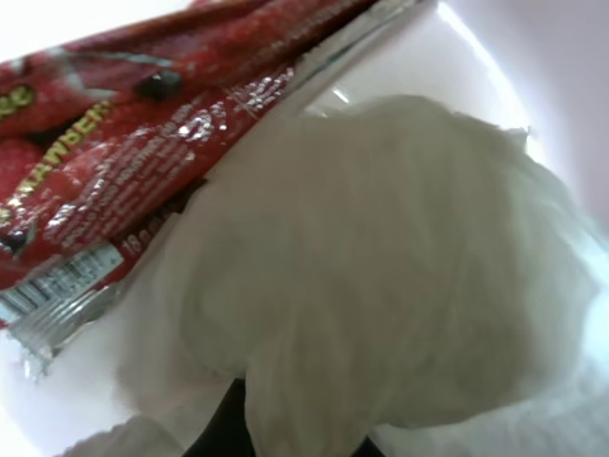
How far away from the viewer does the wrapper near column 98, row 165 sit? Measure in millimetres. Roughly is fine.
=> 81 millimetres
Find the depth of point column 216, row 272. Measure in millimetres. Roughly is fine.
=> 99 millimetres
i need the depth for point column 1, row 57
Measure in millimetres. Roughly is fine.
=> 93 millimetres
In this image, is point column 232, row 193 over 200 millimetres away from the camera? (yes/no)
=> no
What's the camera depth reading for point column 198, row 377? Measure in millimetres. Roughly is fine.
=> 102 millimetres
Can you tell me whether point column 61, row 114 or point column 293, row 201 is closer to the camera?
=> point column 61, row 114
the depth at point column 190, row 116? Measure in millimetres. Roughly is fine.
=> 88 millimetres
